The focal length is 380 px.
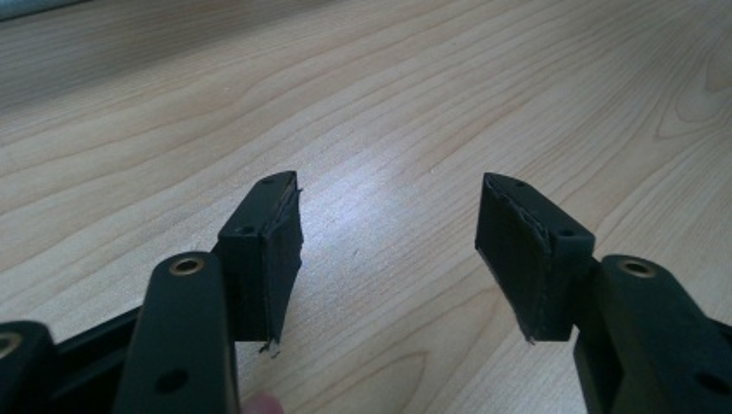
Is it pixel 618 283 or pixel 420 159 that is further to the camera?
pixel 420 159

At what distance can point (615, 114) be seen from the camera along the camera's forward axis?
8.01 inches

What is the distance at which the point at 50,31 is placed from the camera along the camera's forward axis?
0.490ft

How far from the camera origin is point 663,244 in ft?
0.558

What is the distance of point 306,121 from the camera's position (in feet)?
0.517

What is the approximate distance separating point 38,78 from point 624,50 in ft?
0.999

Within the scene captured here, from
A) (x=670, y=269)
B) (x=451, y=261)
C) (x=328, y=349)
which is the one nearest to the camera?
(x=328, y=349)

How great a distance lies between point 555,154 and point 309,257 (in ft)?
0.424

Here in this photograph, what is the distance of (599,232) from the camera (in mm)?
166

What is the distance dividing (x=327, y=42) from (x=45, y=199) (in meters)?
0.130

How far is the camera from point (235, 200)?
0.136 m

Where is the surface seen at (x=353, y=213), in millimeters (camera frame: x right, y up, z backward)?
(-4, -3, -144)

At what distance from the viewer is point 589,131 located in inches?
7.59

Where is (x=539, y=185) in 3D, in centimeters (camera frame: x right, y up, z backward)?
(8.0, 0.9, -17.0)

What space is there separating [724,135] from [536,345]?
19.0cm

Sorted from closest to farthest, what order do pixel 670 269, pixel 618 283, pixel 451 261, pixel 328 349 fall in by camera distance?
1. pixel 618 283
2. pixel 328 349
3. pixel 451 261
4. pixel 670 269

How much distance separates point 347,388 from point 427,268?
0.165ft

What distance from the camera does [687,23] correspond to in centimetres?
26.3

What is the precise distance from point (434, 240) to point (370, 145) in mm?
48

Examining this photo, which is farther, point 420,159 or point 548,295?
point 420,159

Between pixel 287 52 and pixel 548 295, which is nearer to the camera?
pixel 548 295

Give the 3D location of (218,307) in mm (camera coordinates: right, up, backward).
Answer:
(-24, -17, -62)

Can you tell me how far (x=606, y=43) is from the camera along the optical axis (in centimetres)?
23.2
